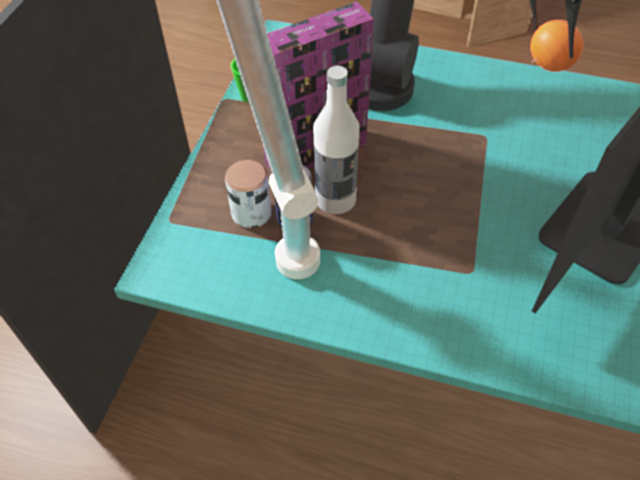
The bottle seen at (336, 148) lies at roughly 1.13 m from the camera.
From the lens, the point at (332, 3) is about 3.14 m away.
The camera sees the can seen at (248, 193) at a depth of 1.17 m.
The camera sees the point at (639, 233) at a depth of 1.23 m.
